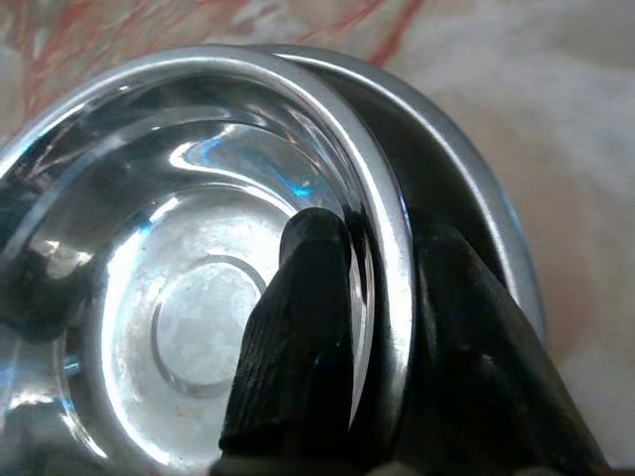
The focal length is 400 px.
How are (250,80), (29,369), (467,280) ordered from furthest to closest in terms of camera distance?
1. (29,369)
2. (250,80)
3. (467,280)

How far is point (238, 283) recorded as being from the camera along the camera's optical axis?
134mm

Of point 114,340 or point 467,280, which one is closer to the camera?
point 467,280

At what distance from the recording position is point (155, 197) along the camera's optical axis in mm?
149

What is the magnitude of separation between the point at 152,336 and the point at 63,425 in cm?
3.9

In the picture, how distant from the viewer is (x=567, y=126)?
127 mm

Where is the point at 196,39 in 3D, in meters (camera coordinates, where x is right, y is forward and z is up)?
(-0.067, 0.215, 0.106)

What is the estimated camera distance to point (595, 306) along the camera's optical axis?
10.6 centimetres

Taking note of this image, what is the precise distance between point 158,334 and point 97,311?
0.087 feet

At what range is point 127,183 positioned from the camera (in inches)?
5.66

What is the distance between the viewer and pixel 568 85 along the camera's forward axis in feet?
0.435

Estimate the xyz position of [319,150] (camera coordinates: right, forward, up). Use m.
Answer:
(0.000, 0.100, 0.021)

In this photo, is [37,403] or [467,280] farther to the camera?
[37,403]

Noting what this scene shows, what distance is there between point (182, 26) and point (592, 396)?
25.0 centimetres

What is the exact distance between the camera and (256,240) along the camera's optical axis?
13.6cm

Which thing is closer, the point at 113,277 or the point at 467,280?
the point at 467,280

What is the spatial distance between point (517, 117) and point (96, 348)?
16.8cm

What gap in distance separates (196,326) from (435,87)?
0.397ft

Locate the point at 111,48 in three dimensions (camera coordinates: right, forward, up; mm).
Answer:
(-129, 243, 115)

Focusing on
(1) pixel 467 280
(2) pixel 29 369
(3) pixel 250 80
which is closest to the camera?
(1) pixel 467 280

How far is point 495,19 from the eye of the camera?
0.151 m

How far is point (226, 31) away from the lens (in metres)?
0.207

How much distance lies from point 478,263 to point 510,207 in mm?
43
